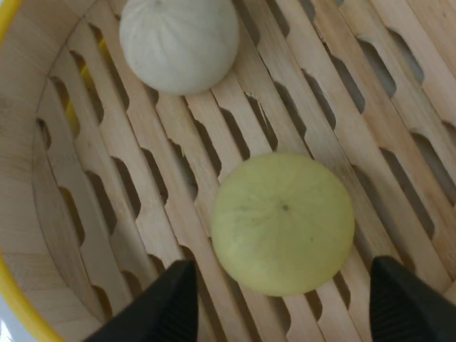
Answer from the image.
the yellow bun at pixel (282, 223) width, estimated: 55 millimetres
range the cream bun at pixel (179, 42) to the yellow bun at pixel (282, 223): 86 millimetres
